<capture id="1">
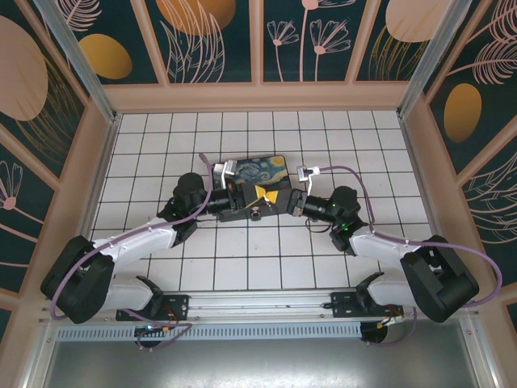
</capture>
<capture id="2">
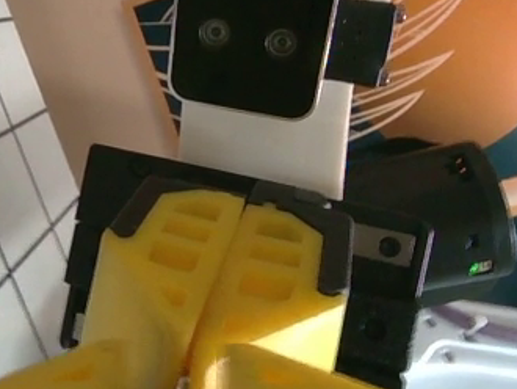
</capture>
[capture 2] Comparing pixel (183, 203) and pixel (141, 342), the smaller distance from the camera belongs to pixel (141, 342).
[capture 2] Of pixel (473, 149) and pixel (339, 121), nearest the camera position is pixel (339, 121).
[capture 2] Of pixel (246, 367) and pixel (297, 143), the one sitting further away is pixel (297, 143).
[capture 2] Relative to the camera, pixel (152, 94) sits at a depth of 69cm.
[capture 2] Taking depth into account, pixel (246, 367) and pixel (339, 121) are 12cm apart.
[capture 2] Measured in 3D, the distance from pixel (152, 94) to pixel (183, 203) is 56cm.
